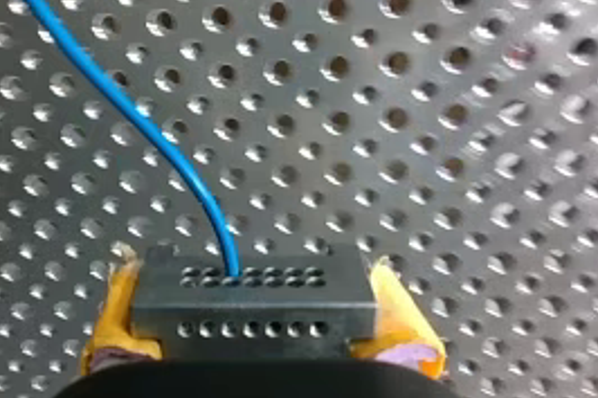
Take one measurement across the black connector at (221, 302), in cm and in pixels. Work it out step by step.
True size ≈ 4.0 cm
Opposite edges: (131, 302), (374, 302)
Size in the image = 374 - 131 = 243 px
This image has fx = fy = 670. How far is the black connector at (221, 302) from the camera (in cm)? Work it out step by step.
Distance = focal length × true size / size in the image = 670 × 4.0 / 243 = 11.0 cm
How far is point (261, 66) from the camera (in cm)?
24.0
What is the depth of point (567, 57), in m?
0.226
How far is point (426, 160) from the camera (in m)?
0.247
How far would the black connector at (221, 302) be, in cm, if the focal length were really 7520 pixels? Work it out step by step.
Distance = focal length × true size / size in the image = 7520 × 4.0 / 243 = 123.8 cm
